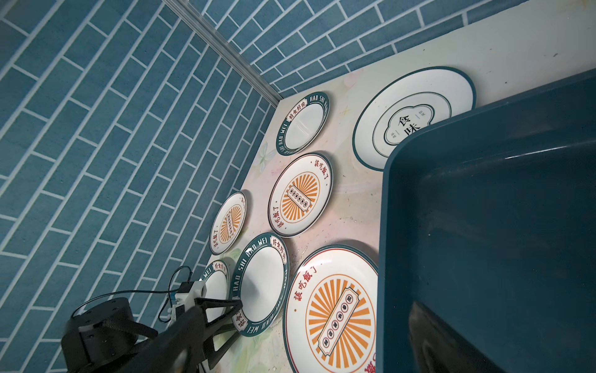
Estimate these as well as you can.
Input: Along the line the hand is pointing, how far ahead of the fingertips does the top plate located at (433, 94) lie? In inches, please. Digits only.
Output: 11.8
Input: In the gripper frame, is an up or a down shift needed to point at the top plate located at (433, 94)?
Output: up
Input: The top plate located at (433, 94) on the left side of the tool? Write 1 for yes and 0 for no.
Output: 0
